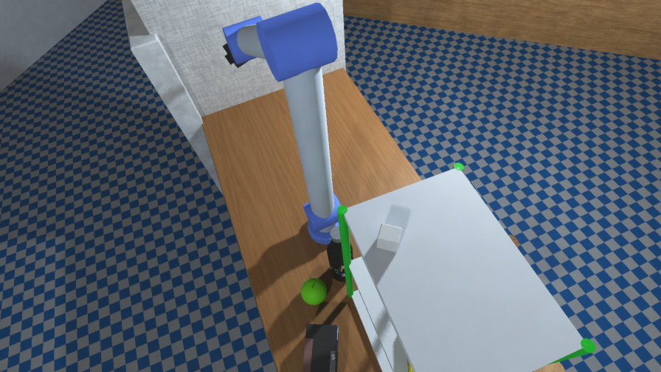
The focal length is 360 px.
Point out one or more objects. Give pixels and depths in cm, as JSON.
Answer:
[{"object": "block", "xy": [389, 238], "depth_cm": 46.7}]

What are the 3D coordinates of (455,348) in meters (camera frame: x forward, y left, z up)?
(0.420, -0.147, -0.190)

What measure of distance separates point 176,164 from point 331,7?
53.79 inches

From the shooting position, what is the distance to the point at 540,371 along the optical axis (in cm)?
69.1

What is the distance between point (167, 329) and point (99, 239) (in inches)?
25.82

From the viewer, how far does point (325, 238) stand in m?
0.954

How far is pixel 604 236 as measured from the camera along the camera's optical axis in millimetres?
1657

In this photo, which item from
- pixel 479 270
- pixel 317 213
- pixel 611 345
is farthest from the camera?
pixel 611 345

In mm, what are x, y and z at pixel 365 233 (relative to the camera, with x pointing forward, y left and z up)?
(508, -50, -68)

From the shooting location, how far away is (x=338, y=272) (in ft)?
2.840

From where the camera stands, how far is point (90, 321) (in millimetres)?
1624

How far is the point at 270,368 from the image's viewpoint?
1.463 metres

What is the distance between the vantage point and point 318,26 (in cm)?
44.2

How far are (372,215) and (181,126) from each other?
0.953m

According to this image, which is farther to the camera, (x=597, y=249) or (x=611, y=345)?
(x=597, y=249)

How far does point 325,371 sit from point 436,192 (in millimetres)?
471

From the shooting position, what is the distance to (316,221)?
0.887m

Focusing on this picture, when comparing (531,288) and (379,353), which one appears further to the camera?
(379,353)
